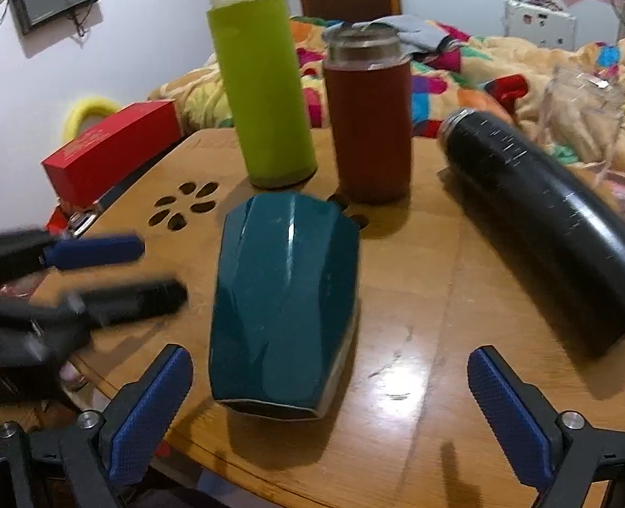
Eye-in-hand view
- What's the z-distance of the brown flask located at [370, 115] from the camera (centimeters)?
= 19.5
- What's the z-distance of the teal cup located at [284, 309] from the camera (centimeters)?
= 11.9
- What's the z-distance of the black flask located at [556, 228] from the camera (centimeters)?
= 14.4
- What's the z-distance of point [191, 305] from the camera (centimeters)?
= 20.7
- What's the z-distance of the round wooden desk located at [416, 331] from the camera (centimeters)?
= 16.9
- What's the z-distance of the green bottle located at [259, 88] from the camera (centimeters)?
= 21.9
